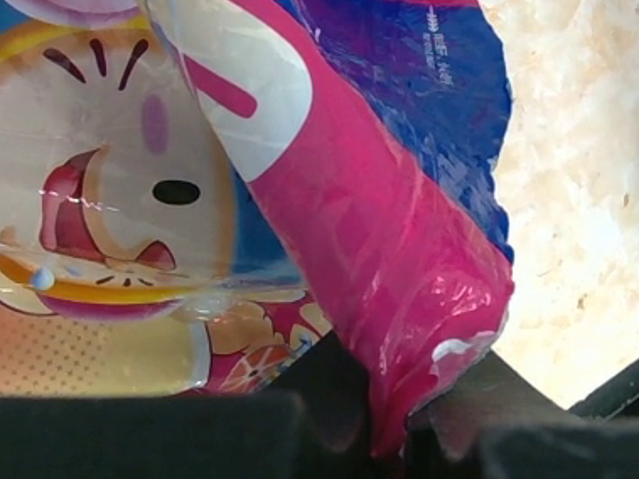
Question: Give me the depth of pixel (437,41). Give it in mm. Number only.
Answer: 166

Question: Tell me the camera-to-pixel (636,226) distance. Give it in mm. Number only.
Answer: 464

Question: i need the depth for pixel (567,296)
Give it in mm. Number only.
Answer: 446

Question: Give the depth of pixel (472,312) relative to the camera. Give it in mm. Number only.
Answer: 88

